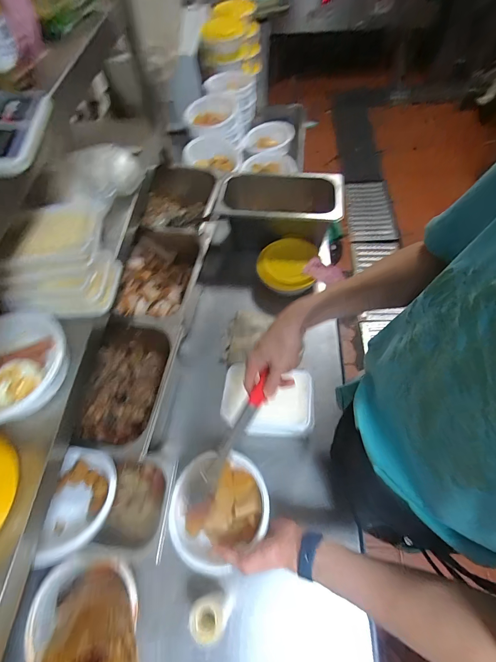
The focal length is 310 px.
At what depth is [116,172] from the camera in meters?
0.675

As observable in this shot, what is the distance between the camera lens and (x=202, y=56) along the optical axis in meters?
1.085

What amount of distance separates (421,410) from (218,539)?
15.03 inches

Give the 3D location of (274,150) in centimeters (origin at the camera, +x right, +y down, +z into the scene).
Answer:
(9.0, -62.2, 107.6)

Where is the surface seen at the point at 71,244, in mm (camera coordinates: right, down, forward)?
(-266, -131, 470)

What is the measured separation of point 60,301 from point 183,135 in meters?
1.154

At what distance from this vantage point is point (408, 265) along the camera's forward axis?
44.7cm

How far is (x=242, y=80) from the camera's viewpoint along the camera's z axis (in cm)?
114.1

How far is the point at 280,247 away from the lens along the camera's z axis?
879mm

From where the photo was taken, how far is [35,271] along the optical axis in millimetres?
458

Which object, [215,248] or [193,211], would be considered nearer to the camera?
[215,248]

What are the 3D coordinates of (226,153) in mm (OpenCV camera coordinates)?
(-77, -639, 1121)

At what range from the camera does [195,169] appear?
0.948 meters

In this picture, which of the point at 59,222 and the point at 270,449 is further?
the point at 270,449

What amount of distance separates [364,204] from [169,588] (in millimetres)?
2310

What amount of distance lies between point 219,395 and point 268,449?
15.9 centimetres

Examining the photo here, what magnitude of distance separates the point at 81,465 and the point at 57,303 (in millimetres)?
295

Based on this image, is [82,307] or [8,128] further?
[82,307]

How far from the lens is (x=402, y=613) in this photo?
34.1 cm

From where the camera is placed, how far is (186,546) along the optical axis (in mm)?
508

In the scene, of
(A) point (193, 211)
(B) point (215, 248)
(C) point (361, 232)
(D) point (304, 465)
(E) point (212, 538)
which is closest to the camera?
(E) point (212, 538)

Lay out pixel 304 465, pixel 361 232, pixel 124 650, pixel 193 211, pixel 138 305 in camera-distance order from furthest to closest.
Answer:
1. pixel 361 232
2. pixel 193 211
3. pixel 138 305
4. pixel 304 465
5. pixel 124 650

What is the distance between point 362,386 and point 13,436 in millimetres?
515
